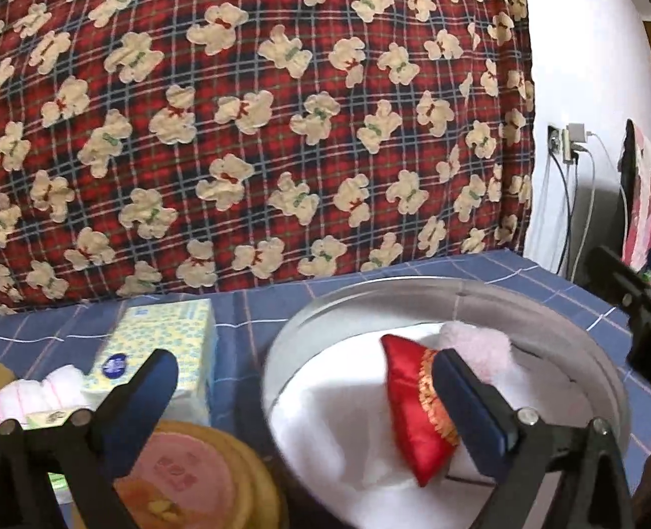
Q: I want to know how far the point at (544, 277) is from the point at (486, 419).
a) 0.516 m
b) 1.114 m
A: a
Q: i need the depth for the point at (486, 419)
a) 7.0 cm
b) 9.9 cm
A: a
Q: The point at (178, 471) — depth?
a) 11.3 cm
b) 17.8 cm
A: a
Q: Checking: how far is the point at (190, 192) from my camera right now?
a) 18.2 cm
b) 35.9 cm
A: b
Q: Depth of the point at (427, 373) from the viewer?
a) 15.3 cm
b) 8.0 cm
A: a
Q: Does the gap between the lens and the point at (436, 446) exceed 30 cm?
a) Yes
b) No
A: b
